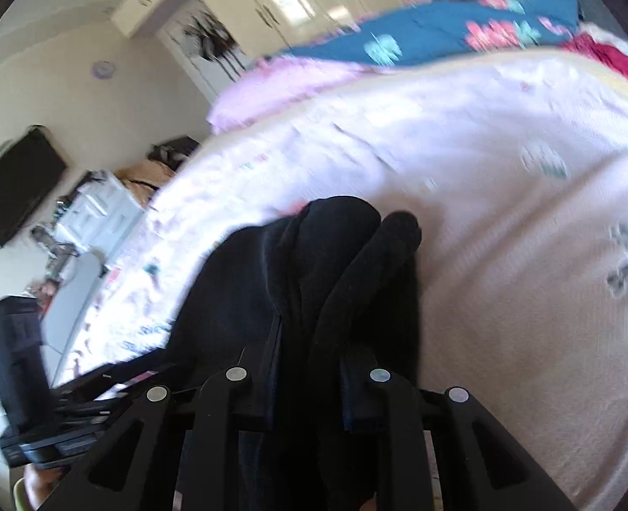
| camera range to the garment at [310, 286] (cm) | 13.7 |
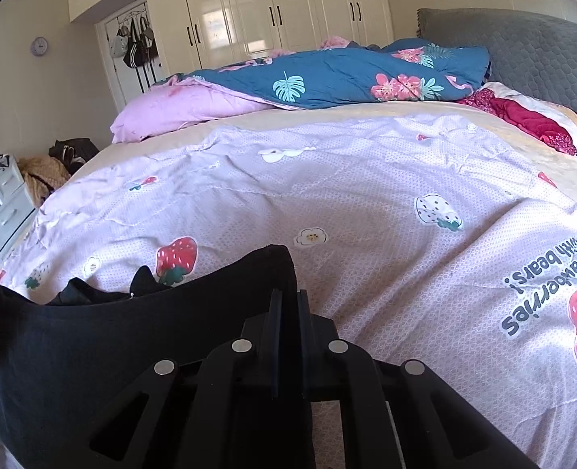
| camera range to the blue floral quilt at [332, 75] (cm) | 68.1 |
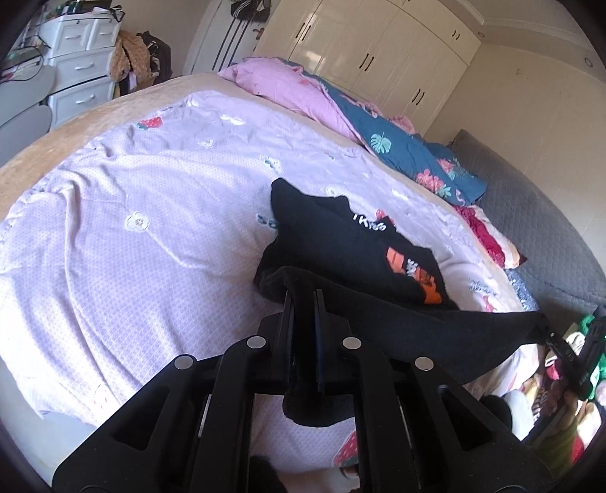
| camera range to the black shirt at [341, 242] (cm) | 36.0 |
